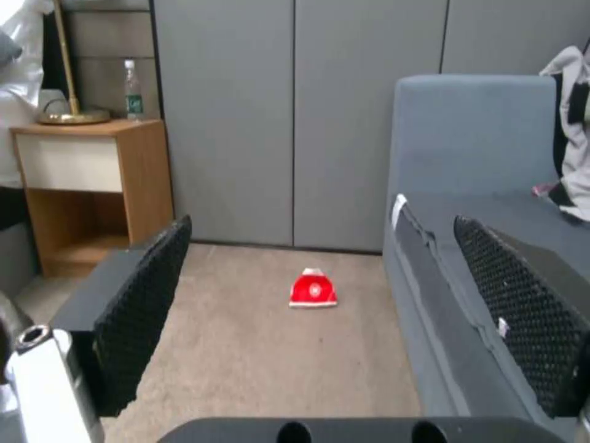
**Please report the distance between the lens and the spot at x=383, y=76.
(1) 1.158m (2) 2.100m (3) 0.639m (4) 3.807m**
(1)

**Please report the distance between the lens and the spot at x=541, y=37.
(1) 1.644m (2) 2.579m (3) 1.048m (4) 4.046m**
(3)

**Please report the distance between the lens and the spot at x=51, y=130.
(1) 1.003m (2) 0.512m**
(1)

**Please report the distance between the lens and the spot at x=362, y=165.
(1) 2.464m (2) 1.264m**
(2)

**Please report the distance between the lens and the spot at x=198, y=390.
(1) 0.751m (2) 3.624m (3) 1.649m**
(1)

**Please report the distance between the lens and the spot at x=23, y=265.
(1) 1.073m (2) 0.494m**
(1)

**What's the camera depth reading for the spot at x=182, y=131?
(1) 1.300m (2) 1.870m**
(1)

